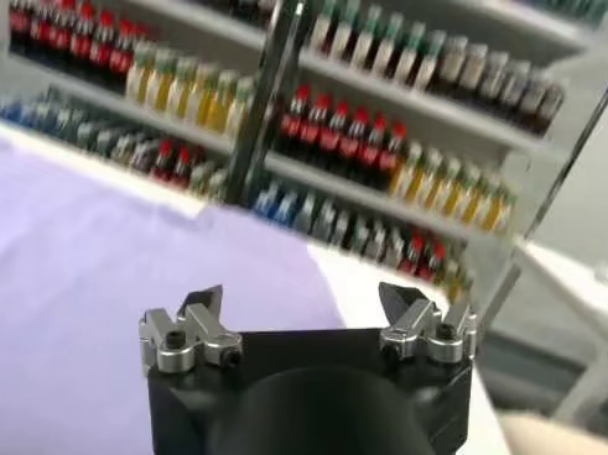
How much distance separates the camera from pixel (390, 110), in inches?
55.5
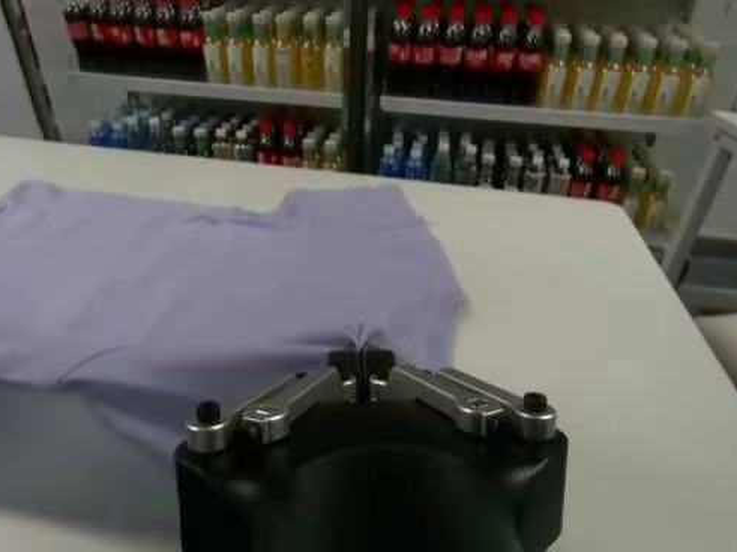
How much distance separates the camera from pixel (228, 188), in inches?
26.3
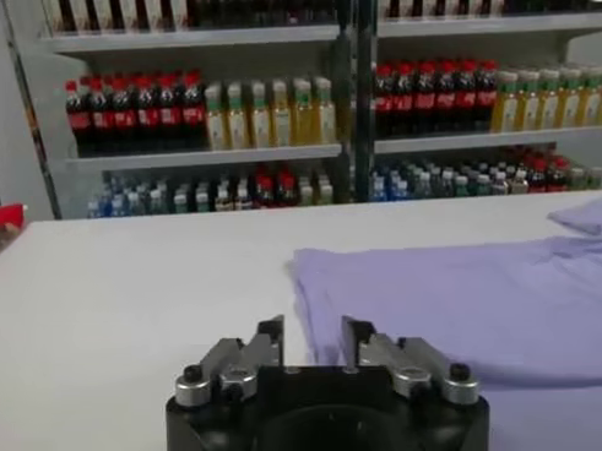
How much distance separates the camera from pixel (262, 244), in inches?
18.5
